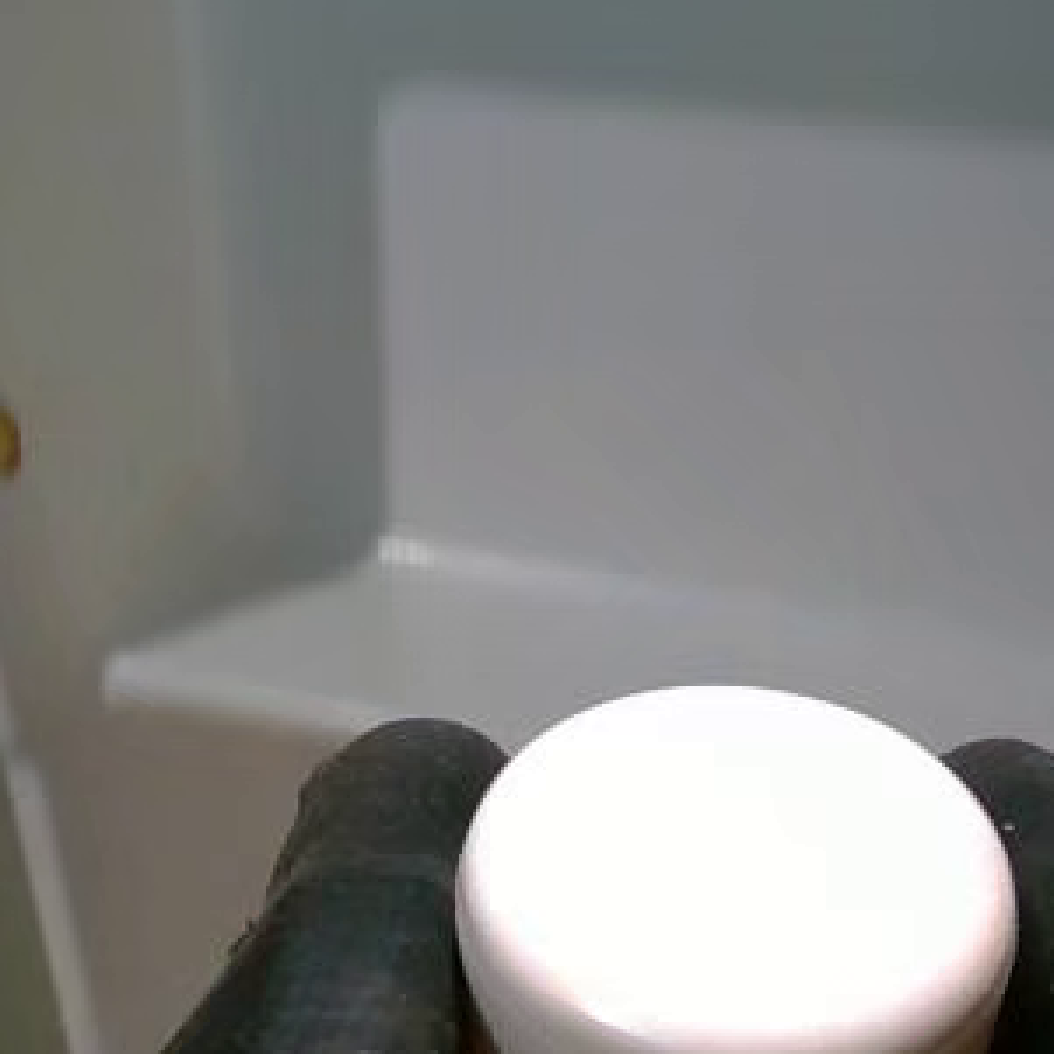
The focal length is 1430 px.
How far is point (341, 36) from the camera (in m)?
0.28
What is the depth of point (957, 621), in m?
0.29
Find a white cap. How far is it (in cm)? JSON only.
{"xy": [737, 901], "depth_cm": 7.0}
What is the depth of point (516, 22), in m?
0.27
